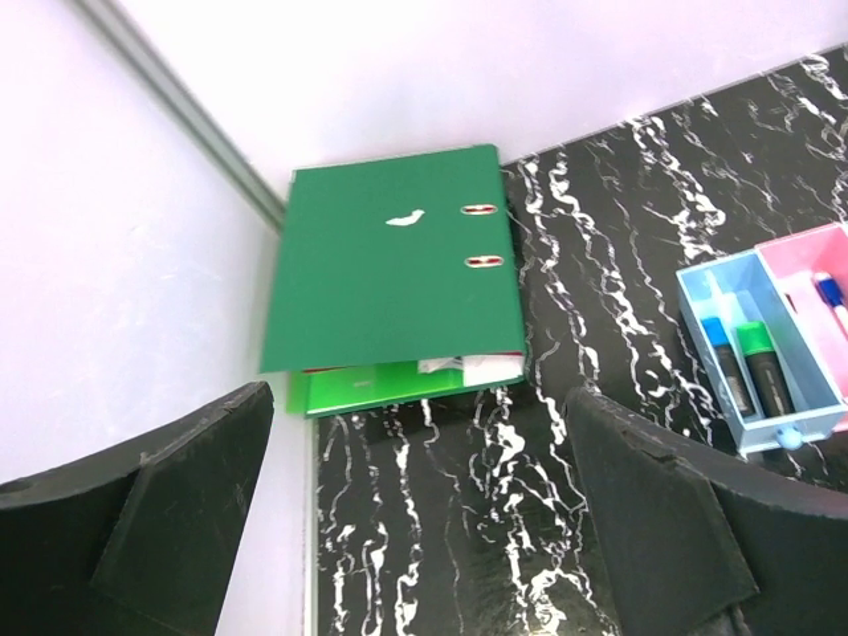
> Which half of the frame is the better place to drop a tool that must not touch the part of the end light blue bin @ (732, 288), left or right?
left
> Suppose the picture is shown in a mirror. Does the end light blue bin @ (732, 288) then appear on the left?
yes
